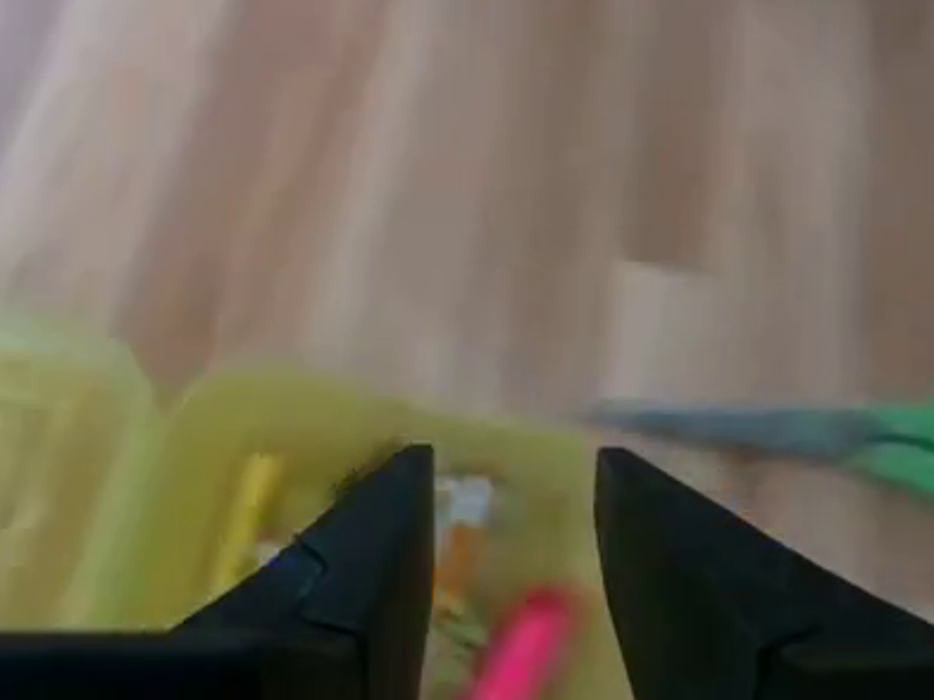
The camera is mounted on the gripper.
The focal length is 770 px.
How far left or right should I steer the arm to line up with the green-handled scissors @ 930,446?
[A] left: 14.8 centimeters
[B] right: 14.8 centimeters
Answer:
B
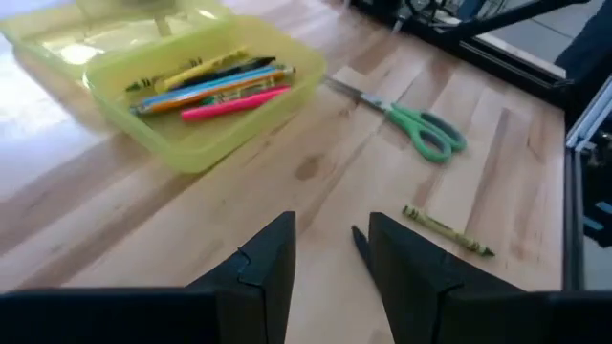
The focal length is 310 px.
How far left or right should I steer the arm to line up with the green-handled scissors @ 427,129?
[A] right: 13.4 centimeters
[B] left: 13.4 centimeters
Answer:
A
